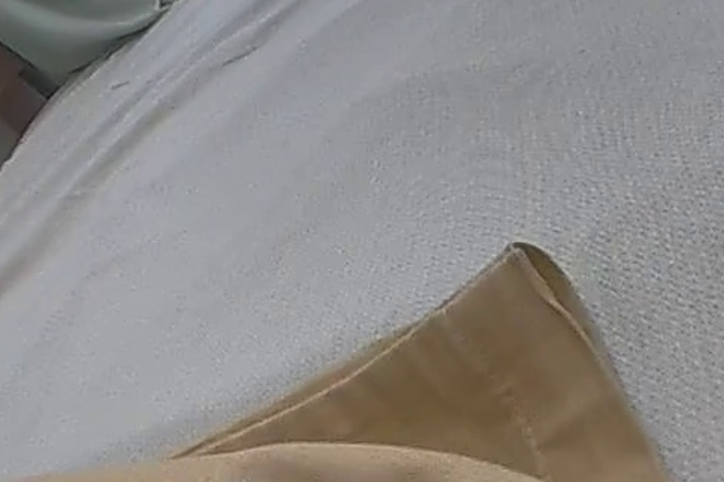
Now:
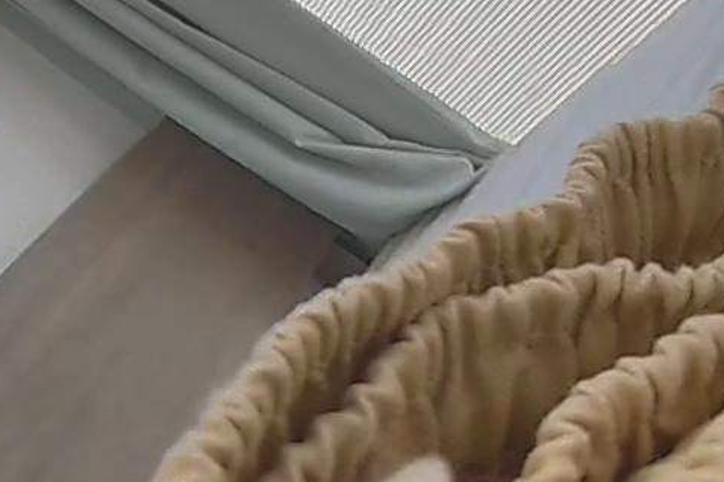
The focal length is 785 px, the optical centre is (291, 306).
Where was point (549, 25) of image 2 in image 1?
out of view
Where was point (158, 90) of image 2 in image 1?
out of view
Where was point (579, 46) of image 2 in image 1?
out of view
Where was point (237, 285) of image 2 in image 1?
out of view
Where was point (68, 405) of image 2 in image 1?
out of view
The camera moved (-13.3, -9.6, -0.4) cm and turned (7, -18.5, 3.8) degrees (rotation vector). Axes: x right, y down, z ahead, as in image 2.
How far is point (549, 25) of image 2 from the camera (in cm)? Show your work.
Same point in image 1: out of view, so can't triangulate
Estimated depth ≈ 113.6 cm
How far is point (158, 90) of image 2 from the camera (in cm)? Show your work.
Same point in image 1: out of view, so can't triangulate
Estimated depth ≈ 129.7 cm
